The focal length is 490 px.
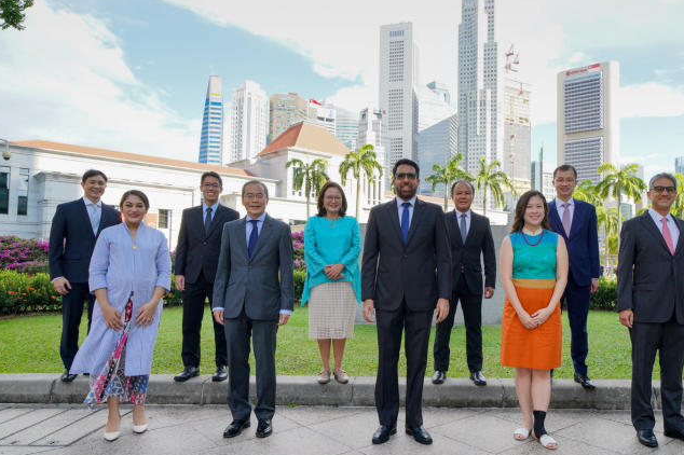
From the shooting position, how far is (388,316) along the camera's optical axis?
403 centimetres

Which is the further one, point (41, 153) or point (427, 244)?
point (41, 153)

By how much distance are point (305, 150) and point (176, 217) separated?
65.5 feet

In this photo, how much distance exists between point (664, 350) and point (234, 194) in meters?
51.1

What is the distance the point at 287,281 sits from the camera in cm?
435

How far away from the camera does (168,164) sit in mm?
52318

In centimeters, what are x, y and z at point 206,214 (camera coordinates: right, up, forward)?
(-151, 15, 583)

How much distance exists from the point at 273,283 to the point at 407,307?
1.23 metres

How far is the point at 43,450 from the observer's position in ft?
13.3

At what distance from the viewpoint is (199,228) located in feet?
19.0

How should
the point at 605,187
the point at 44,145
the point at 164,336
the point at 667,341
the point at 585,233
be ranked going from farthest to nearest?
1. the point at 44,145
2. the point at 605,187
3. the point at 164,336
4. the point at 585,233
5. the point at 667,341

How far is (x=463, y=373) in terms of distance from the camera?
5483 millimetres

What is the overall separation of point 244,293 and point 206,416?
1.36 metres

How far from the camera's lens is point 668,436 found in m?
3.73

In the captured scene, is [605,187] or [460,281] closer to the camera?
[460,281]

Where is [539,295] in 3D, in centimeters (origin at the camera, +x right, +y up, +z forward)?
(164, -57, 383)

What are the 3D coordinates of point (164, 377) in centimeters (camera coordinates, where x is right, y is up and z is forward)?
(-183, -159, 541)

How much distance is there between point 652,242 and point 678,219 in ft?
2.31

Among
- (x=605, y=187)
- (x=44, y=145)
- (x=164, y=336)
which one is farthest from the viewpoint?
(x=44, y=145)

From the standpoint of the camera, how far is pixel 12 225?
4645cm

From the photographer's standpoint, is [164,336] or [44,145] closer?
[164,336]

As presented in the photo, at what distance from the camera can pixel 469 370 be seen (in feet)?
16.8

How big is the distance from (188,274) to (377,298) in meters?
2.54
